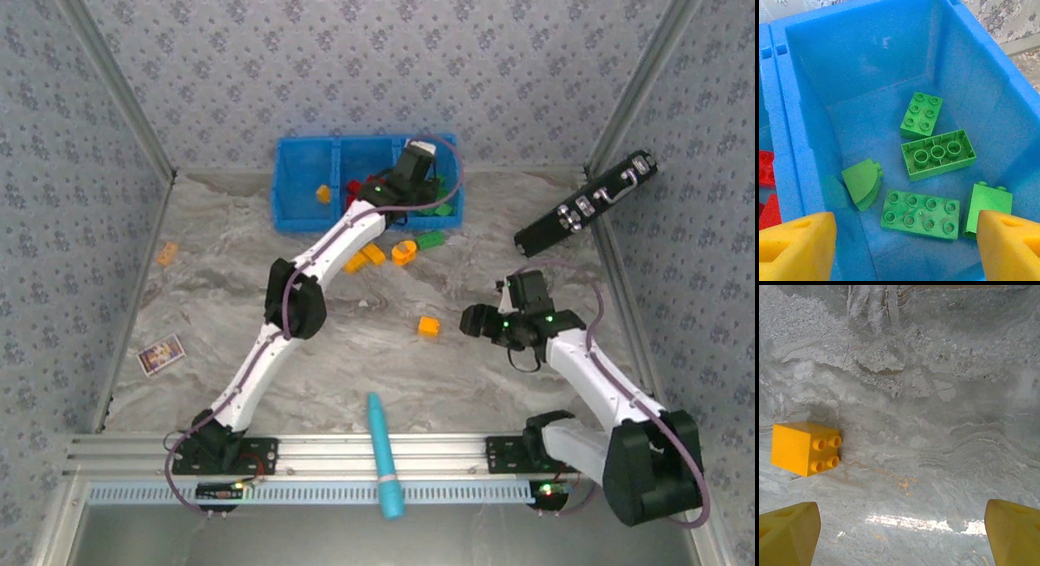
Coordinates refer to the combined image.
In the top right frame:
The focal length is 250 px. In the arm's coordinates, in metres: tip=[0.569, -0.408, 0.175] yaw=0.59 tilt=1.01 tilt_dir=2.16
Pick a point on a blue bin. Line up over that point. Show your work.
Blue bin: pixel (1001, 84)
Going straight down, the gripper lands at: (907, 262)
Offset right in the image ≈ 0.066 m
Offset up in the image ≈ 0.101 m
Image right, in the arm's axes = (cos(yaw), sin(yaw)) = (cos(0.59), sin(0.59)) = (0.831, 0.556)
Image up, in the arm's axes = (-sin(yaw), cos(yaw)) = (-0.556, 0.831)
Move = offset right × image right + offset up × image up = 0.066 × (0.831, 0.556) + 0.101 × (-0.556, 0.831) = (-0.001, 0.121) m
Target = tip + move = (0.569, -0.408) + (-0.001, 0.121) = (0.568, -0.287) m
Distance to move = √((-0.001)² + 0.121²) = 0.121 m
Lined up before moving (within 0.02 m)? 0.121 ≥ 0.02, so no
